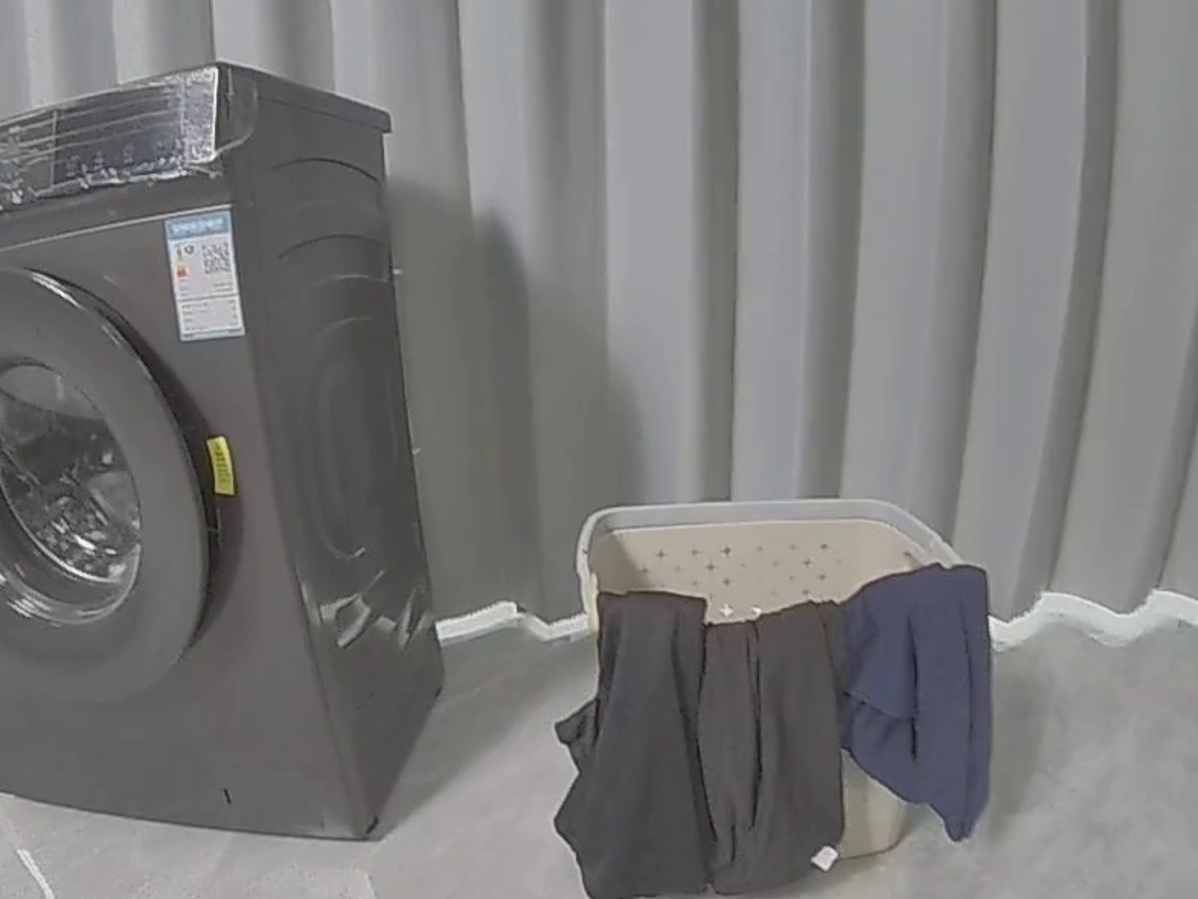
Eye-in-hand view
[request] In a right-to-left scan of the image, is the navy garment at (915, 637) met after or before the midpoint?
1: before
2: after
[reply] 1: before
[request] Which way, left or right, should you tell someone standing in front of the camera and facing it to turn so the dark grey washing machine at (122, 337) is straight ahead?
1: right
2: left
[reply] 1: right
